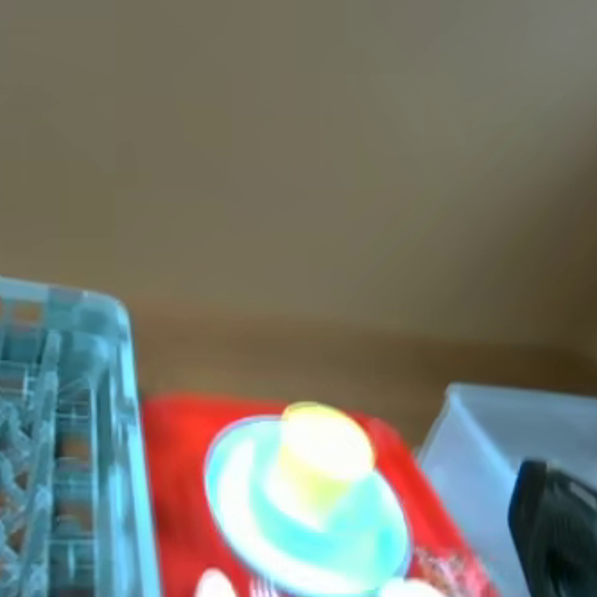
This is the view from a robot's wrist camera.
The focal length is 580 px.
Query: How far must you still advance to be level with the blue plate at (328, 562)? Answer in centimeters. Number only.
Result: 24.2
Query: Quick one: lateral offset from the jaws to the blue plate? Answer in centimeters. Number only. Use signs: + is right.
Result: +7.7
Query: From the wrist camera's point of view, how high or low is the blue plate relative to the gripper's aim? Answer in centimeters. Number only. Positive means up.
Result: -32.5
